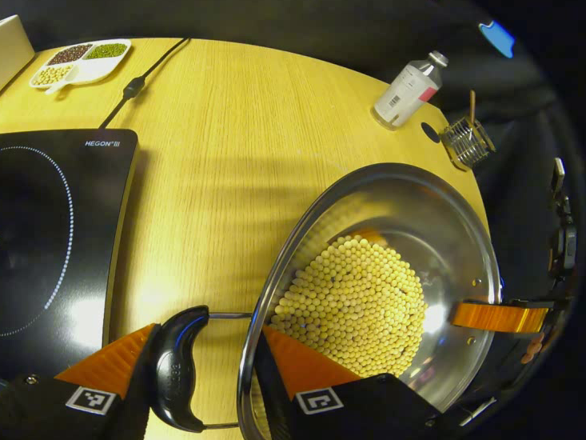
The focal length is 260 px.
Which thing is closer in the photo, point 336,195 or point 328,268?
point 336,195

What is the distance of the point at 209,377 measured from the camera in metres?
0.181

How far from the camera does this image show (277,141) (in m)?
0.295

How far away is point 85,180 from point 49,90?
9.00 inches

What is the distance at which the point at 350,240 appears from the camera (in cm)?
21.0

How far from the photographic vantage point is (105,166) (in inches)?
6.46

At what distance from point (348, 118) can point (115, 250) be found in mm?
366

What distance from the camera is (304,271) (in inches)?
7.43

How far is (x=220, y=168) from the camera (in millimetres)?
255

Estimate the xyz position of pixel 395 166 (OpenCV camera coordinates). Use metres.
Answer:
(0.075, -0.041, 0.168)

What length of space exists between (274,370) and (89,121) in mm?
339

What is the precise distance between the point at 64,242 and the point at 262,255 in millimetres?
176

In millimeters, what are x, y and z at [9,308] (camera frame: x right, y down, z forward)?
(-207, 82, 91)

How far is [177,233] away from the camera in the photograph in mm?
216

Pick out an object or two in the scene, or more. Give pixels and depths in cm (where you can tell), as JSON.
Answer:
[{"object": "black induction cooktop", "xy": [15, 242], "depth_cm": 11.0}, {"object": "desk", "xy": [223, 162], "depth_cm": 25.8}, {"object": "bean-filled round steel pot", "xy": [438, 218]}]

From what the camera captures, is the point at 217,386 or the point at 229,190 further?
the point at 229,190

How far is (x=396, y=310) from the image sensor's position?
8.19 inches

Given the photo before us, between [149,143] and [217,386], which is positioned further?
[149,143]
